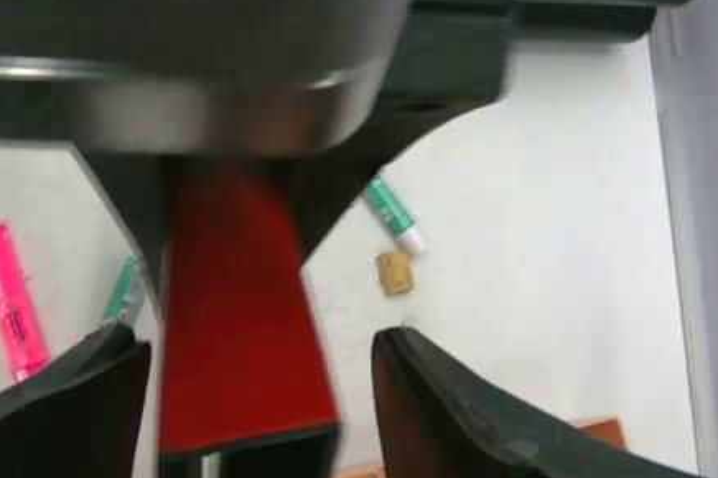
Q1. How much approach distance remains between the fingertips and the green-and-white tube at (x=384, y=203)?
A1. about 12.4 in

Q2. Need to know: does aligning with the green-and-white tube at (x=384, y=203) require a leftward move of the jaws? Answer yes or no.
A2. no

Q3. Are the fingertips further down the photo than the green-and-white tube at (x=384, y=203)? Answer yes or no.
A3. yes

